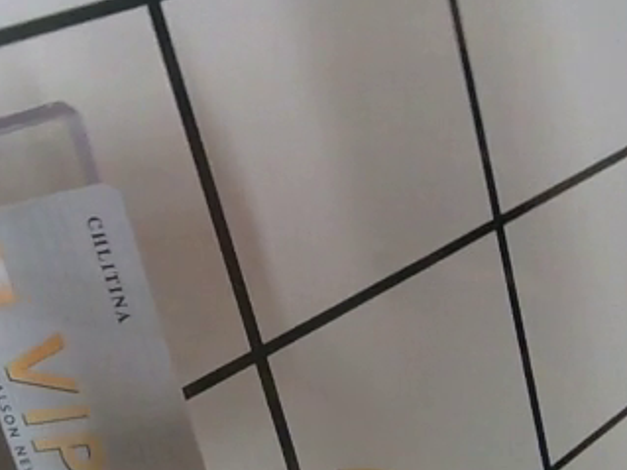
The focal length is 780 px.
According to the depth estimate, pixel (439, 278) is 25.6 cm from the camera.
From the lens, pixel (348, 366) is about 23.7 cm away.
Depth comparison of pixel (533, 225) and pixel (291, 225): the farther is pixel (533, 225).
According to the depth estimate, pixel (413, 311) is 25.1 cm from the camera.
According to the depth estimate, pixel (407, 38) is 23.8 cm from the camera.
